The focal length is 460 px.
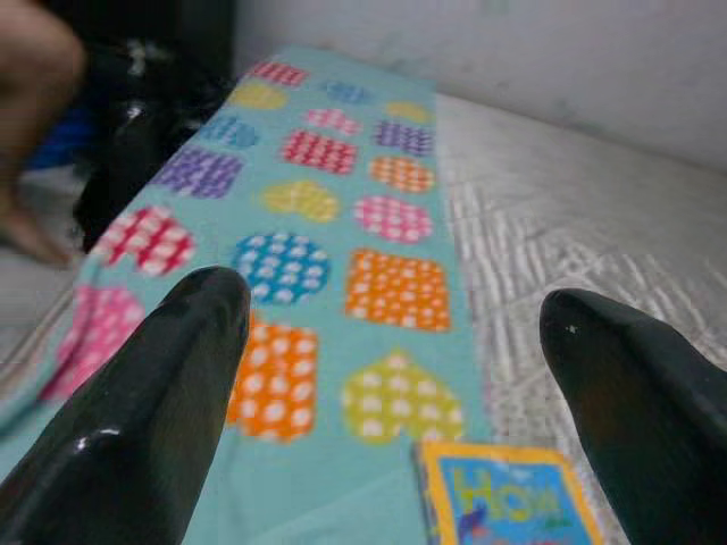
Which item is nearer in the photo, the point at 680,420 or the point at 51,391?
the point at 680,420

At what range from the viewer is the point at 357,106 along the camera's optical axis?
1062 mm

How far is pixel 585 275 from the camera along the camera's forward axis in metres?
0.76

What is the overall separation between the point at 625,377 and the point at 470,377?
0.47 meters

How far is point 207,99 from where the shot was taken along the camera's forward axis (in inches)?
37.64

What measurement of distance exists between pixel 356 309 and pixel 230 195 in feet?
0.89

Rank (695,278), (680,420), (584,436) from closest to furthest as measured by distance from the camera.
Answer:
(680,420)
(584,436)
(695,278)

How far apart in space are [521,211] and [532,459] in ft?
1.75

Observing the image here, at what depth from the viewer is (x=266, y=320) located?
513mm

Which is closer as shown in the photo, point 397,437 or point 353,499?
point 353,499

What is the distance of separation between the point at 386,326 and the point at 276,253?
0.575 ft

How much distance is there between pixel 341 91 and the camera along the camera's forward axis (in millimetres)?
1103

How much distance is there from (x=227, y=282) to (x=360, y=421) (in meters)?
0.38

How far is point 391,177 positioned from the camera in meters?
0.84

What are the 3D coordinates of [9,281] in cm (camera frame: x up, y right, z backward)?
(-1.4, -75.4, -97.0)

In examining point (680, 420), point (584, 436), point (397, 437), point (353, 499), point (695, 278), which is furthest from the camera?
point (695, 278)

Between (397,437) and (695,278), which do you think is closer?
(397,437)

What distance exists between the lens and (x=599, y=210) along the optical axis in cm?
97.1

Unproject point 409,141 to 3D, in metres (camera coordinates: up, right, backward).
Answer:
(0.283, 0.087, -0.990)

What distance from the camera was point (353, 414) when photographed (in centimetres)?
44.8

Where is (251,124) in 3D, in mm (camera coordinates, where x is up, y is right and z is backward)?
(281, -219, -867)

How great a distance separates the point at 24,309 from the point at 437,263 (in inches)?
32.99

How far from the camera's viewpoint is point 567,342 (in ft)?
0.30
